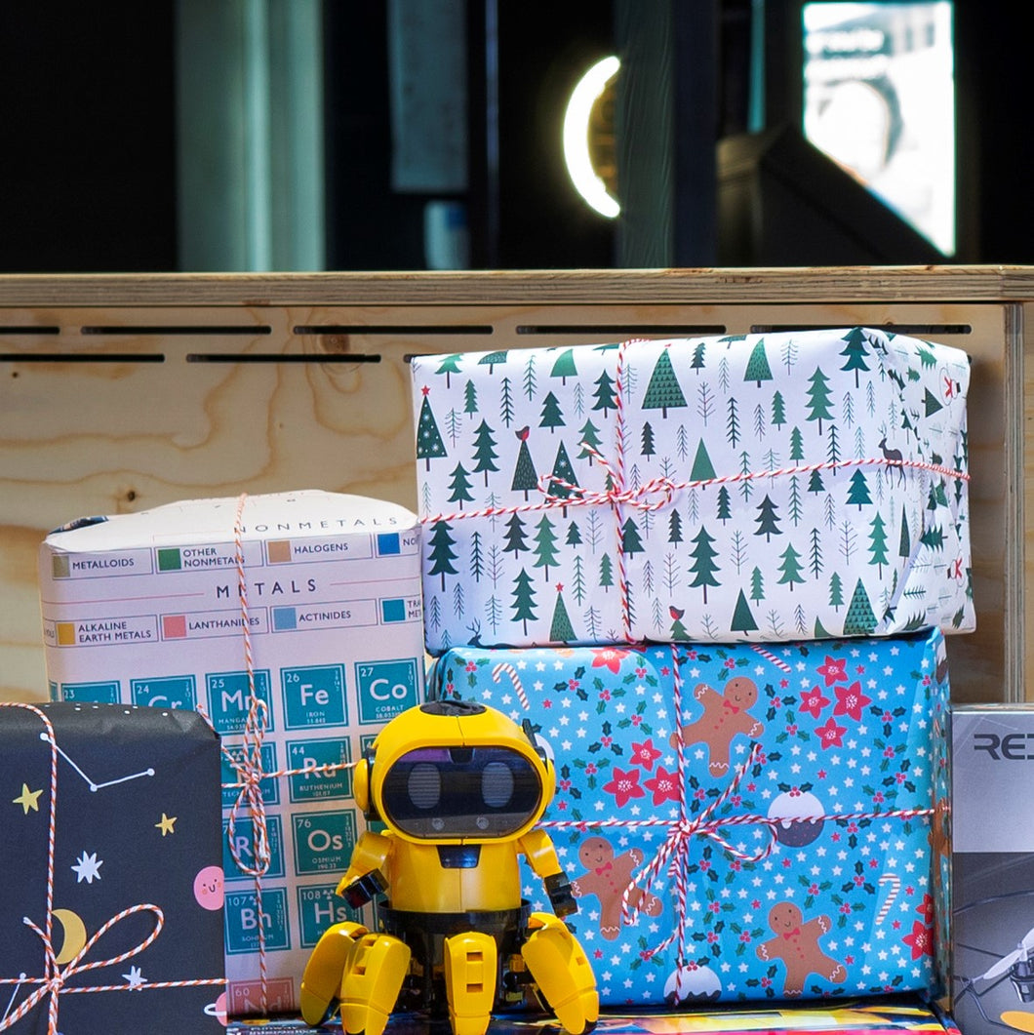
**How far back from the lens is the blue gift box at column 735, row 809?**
Looks like 932 millimetres.

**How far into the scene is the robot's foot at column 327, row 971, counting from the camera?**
The depth is 896 millimetres.

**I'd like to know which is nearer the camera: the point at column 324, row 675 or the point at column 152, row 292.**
The point at column 324, row 675 is the nearer one.

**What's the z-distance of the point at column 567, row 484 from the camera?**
The point at column 567, row 484 sits about 946 millimetres away.

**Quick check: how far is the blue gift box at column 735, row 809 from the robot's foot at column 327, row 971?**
Close to 197 millimetres.

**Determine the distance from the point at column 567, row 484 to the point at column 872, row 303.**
Best guess: 218 millimetres.

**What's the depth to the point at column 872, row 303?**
Estimated at 1060 millimetres.

